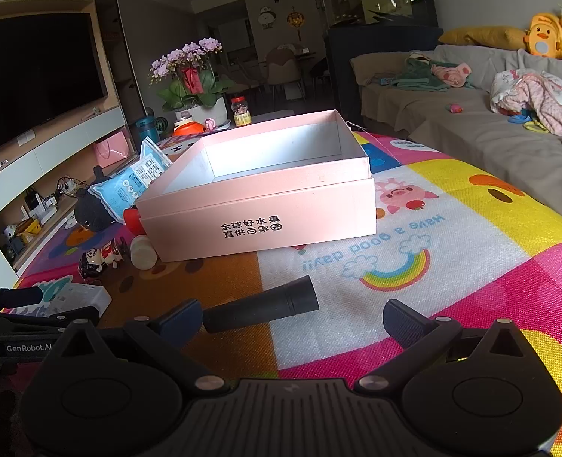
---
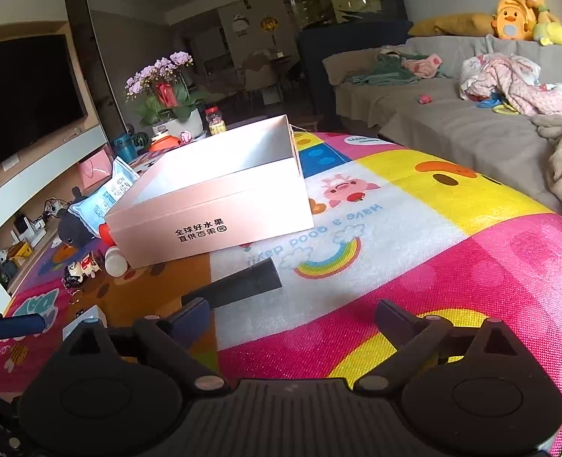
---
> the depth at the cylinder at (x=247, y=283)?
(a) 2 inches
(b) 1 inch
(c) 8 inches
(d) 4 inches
c
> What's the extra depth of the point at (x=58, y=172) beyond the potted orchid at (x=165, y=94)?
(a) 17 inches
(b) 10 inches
a
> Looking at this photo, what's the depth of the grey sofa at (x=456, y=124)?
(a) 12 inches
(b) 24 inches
b
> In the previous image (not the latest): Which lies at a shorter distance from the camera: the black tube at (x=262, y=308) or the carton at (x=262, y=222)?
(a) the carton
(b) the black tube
b
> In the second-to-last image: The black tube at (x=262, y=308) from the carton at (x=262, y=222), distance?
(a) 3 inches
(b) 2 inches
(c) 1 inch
a
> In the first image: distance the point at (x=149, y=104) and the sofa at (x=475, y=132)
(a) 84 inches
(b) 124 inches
b
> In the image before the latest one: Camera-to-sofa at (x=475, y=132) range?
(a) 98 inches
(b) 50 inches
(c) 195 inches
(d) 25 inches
d
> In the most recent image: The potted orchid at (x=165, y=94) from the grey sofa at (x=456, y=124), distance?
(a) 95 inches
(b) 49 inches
b
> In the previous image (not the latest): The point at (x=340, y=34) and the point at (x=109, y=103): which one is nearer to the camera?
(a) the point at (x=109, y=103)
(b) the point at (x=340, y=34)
b
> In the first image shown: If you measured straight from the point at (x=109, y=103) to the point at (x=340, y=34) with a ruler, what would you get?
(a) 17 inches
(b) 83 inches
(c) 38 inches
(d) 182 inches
b
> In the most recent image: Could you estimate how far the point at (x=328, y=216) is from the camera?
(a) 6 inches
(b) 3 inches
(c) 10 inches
c
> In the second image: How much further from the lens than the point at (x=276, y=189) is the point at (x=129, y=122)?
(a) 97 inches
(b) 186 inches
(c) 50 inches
a
